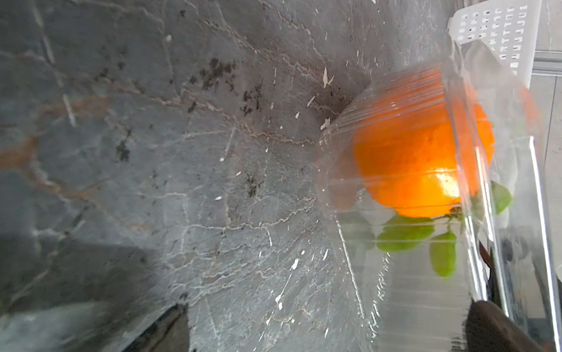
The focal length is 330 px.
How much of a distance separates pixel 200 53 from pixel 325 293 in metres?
0.170

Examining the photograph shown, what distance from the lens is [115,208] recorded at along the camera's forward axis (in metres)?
0.094

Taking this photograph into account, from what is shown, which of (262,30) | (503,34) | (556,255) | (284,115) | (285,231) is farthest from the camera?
(556,255)

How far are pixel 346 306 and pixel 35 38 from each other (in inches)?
9.79

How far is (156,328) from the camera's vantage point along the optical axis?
0.300 ft

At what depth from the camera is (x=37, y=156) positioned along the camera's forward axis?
78mm

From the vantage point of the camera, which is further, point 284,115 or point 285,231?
point 285,231

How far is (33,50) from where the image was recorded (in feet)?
0.237

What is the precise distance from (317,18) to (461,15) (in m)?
0.357

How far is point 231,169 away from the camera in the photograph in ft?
0.409

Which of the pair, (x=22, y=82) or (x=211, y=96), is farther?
(x=211, y=96)

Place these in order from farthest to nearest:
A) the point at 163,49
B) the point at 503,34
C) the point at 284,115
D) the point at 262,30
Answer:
the point at 503,34
the point at 284,115
the point at 262,30
the point at 163,49

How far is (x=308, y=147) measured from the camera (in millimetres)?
166

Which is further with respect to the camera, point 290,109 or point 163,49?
point 290,109

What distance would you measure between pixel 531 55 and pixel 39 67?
0.414 m

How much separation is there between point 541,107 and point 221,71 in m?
0.722

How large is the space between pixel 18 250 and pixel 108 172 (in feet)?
0.072

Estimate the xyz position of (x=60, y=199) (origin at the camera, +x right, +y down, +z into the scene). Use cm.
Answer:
(-4.9, 0.4, 8.3)

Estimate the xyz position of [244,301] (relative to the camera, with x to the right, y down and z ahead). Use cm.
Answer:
(-1.4, 4.9, 14.9)

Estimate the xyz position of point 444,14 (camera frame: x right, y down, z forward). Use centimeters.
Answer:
(20.9, -19.4, 37.4)

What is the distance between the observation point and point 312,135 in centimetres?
16.7

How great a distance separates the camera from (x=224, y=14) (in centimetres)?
10.7

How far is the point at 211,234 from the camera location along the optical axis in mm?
124
